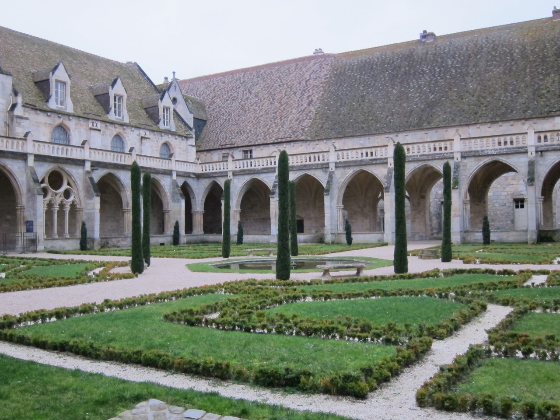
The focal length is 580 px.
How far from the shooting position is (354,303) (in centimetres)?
1185

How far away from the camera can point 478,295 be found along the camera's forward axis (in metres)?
12.7

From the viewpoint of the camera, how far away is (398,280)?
16.0 metres

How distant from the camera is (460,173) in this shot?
3384 centimetres

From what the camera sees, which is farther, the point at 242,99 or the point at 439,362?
the point at 242,99

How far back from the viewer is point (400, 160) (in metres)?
19.1

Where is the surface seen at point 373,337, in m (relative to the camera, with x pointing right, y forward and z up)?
(1.41, 8.75, -1.91)

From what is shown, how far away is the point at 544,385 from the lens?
6.41m

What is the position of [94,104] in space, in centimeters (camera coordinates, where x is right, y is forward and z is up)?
(-1227, 3853, 698)

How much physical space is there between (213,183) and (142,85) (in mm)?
9447

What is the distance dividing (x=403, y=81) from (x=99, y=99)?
68.5 ft

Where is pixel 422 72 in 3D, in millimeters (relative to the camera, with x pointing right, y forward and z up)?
(9936, 40688, 9600)

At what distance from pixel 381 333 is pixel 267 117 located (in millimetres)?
36805

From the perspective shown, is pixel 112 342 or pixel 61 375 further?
pixel 112 342

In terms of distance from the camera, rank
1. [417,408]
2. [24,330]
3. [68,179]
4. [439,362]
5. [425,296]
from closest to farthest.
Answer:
1. [417,408]
2. [439,362]
3. [24,330]
4. [425,296]
5. [68,179]

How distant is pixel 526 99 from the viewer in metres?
35.2

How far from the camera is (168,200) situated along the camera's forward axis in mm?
40250

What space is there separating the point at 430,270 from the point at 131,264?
32.0 ft

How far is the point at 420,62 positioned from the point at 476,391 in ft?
125

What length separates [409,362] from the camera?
298 inches

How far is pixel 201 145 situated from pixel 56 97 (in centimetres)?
1308

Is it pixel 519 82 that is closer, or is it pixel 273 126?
pixel 519 82

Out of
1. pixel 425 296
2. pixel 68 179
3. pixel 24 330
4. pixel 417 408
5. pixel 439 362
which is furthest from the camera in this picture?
pixel 68 179
